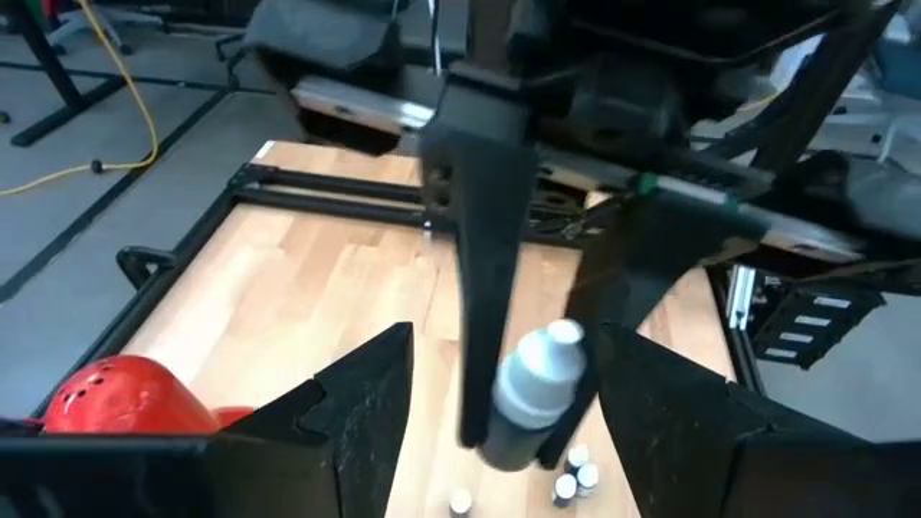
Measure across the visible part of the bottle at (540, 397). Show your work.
Physical size ≈ 1.8 cm
Opposite edges: (496, 380), (567, 407)
Size in the image = √((567 − 496)² + (407 − 380)²) = 76 px
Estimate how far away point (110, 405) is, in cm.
21.8
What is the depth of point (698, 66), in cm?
11.8
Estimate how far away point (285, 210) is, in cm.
71.9
